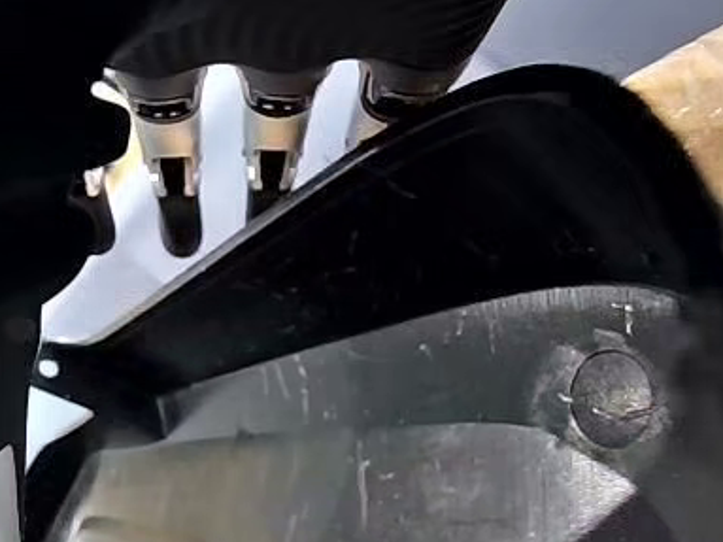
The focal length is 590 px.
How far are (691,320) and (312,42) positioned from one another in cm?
6.6

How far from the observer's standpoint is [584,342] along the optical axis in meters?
0.11

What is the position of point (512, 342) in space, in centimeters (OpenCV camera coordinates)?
(2.7, 1.3, 11.5)

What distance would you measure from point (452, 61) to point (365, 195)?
0.03 metres

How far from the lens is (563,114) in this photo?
100mm

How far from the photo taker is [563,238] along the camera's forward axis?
0.11 m

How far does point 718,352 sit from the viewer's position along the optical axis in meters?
0.09

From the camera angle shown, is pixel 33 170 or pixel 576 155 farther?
pixel 576 155

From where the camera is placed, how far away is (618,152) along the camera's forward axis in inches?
3.95

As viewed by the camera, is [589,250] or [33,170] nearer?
[33,170]

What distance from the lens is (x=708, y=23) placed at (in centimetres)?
12.7

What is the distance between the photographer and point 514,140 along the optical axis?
4.12 inches

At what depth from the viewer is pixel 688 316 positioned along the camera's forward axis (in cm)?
9.7

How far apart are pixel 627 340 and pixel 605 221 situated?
19 mm

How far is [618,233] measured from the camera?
0.346 feet

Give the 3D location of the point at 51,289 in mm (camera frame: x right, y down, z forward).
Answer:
(-33, 2, 58)

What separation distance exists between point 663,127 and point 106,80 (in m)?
0.12

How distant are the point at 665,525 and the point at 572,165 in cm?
5.4

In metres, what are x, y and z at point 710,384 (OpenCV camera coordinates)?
(0.046, 0.016, 0.091)

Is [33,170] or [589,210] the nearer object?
[33,170]
